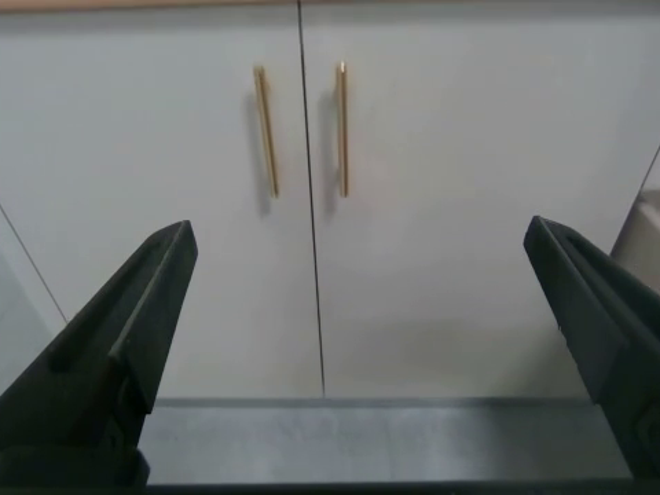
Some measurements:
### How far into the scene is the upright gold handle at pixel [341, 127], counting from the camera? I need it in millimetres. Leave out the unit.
472

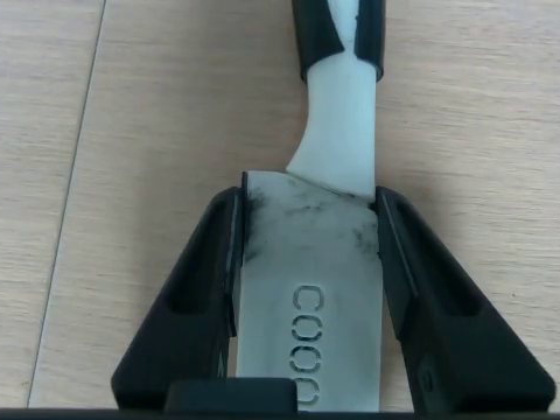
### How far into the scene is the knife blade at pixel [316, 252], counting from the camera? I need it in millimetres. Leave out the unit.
111

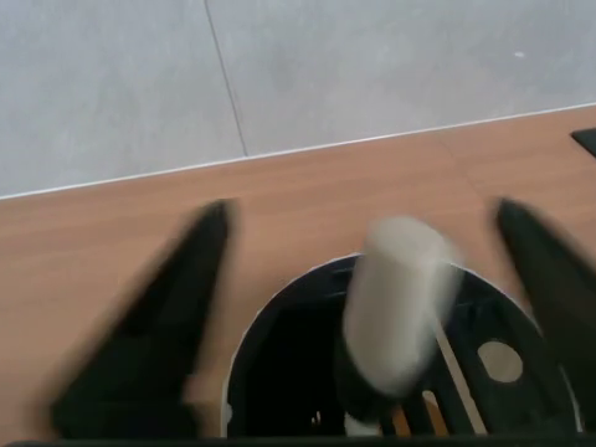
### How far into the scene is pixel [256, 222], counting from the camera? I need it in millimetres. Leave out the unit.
529

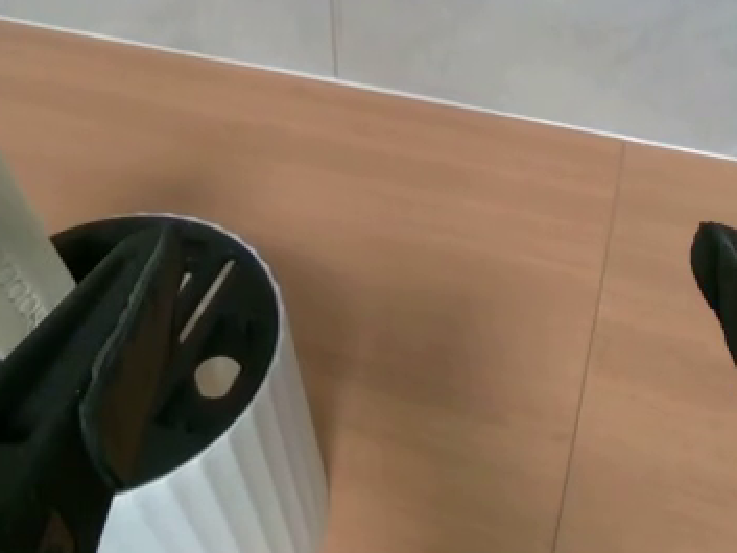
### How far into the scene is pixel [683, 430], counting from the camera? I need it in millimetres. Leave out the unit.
457

